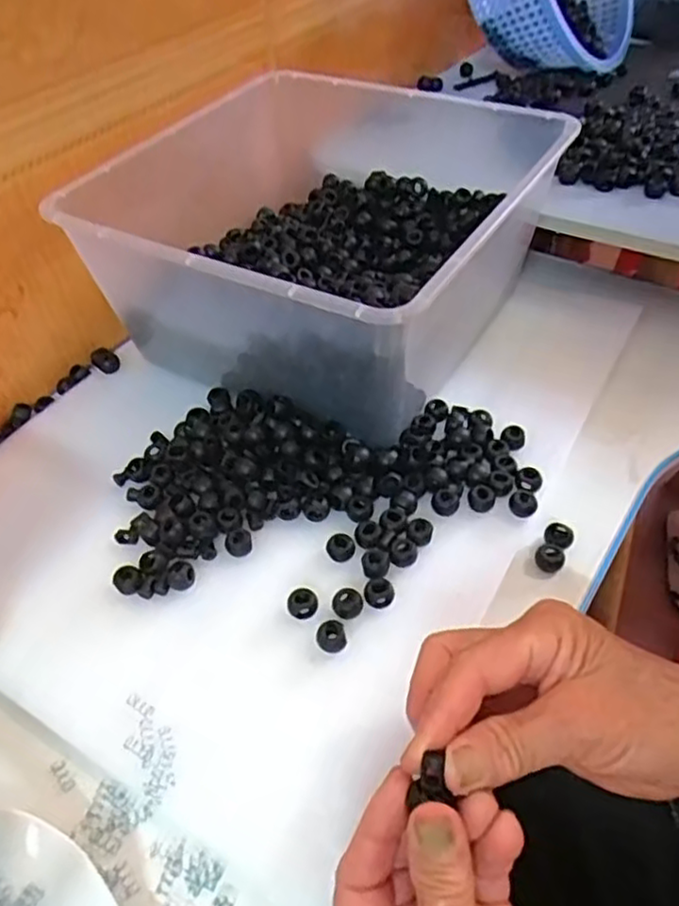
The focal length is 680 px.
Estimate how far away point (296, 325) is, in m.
0.48
